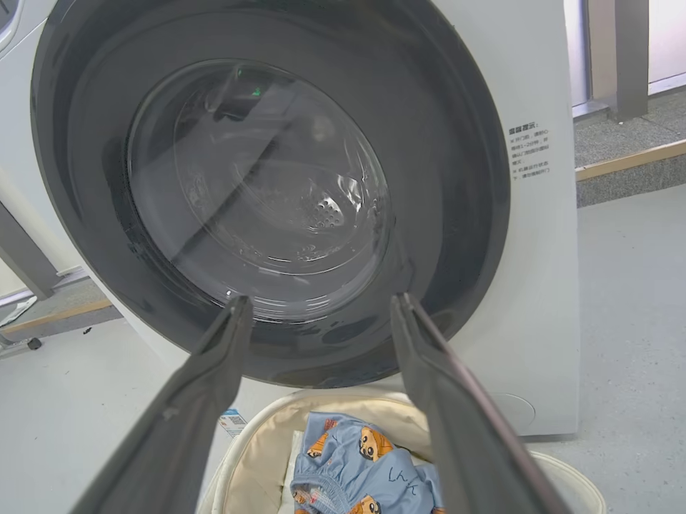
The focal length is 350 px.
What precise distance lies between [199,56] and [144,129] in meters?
0.117

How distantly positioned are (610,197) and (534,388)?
753mm

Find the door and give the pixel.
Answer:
[269, 185]

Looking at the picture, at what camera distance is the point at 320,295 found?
0.454 m

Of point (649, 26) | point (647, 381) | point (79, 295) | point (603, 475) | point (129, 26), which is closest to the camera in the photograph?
point (129, 26)

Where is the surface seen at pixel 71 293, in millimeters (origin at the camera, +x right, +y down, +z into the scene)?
(-1342, 183, 1622)

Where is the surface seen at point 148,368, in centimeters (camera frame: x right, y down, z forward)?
(-62.4, 36.0, 108.0)

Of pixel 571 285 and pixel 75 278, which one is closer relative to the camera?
pixel 571 285

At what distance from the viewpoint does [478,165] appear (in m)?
0.270

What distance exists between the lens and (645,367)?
22.84 inches

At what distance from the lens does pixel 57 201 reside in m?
0.372

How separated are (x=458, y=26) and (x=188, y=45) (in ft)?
0.710

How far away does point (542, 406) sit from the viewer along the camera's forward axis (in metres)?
0.479

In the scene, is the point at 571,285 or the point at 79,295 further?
the point at 79,295

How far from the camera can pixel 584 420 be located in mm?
538

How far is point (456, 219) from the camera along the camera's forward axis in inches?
11.89

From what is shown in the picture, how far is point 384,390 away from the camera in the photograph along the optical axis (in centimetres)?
46.7

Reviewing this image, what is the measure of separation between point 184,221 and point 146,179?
0.069 meters
